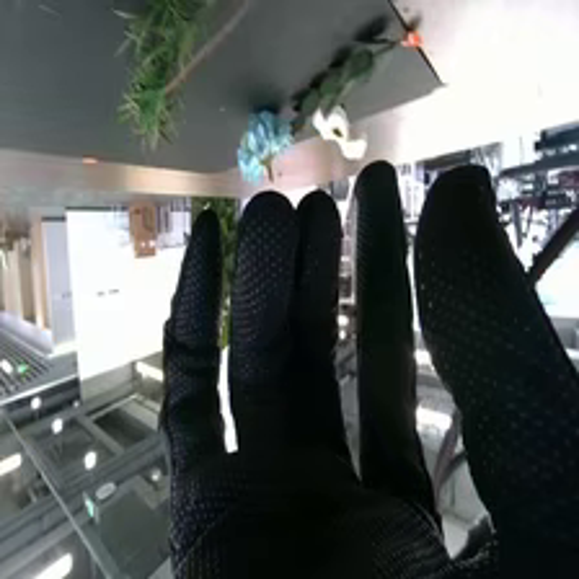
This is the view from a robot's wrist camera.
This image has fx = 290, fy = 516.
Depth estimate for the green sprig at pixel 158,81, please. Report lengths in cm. 12.6 centimeters
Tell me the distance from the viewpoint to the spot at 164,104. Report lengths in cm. 12.9 centimeters
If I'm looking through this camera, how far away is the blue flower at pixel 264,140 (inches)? 8.3 inches
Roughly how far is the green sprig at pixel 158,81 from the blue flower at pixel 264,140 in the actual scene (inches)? 3.7 inches
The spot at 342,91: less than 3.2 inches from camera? No
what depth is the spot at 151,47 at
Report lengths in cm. 12.5 centimeters
